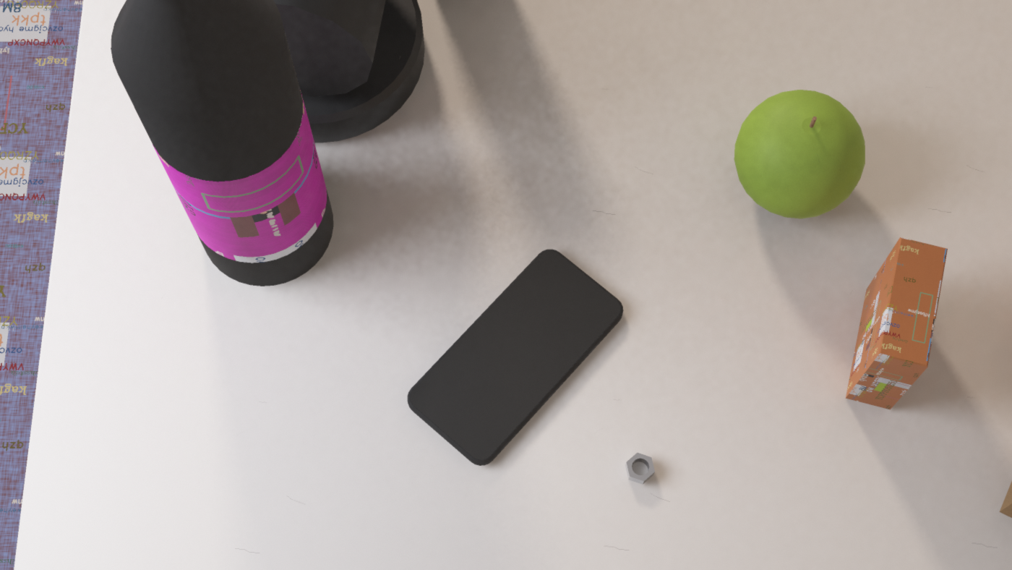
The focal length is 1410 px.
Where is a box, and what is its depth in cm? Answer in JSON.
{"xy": [897, 323], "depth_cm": 82.0}
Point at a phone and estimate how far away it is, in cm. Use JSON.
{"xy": [515, 356], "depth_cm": 89.3}
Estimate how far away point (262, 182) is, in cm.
79.0
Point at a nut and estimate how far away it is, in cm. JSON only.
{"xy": [644, 460], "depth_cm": 87.0}
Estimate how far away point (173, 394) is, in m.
0.89
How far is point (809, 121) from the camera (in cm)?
87.9
